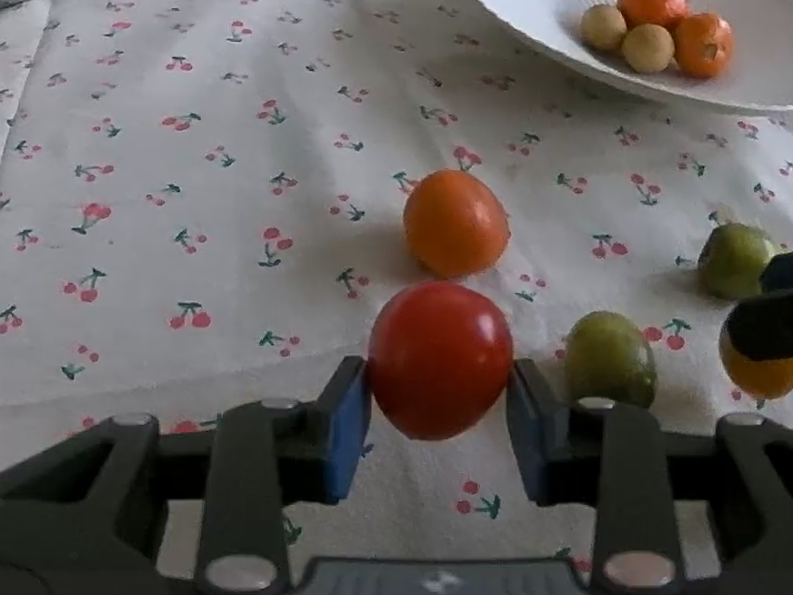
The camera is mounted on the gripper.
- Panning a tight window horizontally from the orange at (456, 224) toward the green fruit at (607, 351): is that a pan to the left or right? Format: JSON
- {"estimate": "right"}
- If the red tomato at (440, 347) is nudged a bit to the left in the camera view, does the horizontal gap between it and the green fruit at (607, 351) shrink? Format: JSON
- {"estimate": "no"}
